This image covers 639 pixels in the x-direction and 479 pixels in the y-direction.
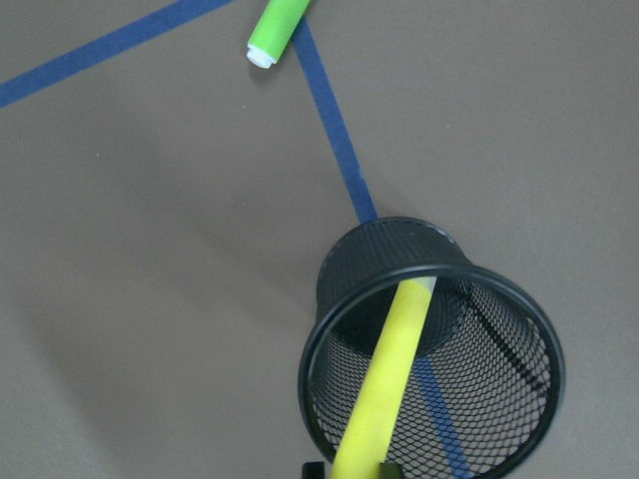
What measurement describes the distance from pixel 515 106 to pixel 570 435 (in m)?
0.192

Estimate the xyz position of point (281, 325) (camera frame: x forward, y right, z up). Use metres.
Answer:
(0.255, -0.021, -0.046)

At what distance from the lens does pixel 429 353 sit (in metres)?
0.250

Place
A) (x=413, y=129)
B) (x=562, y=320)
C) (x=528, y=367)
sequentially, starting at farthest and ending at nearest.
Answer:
(x=562, y=320) → (x=413, y=129) → (x=528, y=367)

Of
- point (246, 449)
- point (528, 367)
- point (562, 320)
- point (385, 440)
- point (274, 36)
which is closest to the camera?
point (385, 440)

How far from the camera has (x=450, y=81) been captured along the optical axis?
8.75 inches

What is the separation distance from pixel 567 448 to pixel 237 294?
213mm

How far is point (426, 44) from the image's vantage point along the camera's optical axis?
0.218 m

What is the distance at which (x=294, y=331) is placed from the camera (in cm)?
25.6

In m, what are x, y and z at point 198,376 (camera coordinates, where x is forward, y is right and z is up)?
(0.264, -0.069, -0.077)

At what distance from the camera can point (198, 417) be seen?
0.888 feet

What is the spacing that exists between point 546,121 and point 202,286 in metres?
0.195

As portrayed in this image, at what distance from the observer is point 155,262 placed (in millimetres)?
248

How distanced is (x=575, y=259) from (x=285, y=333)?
0.159 metres

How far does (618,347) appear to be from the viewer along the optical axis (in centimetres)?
25.5

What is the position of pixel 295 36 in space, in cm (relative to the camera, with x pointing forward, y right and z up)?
(21.9, -1.1, 9.7)

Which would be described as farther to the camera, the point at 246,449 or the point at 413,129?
the point at 246,449

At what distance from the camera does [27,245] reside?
0.247 meters

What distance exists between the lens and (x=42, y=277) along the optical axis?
9.87 inches

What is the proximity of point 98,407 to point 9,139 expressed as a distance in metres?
0.156

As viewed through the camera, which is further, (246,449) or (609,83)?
(246,449)

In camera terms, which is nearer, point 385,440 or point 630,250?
point 385,440
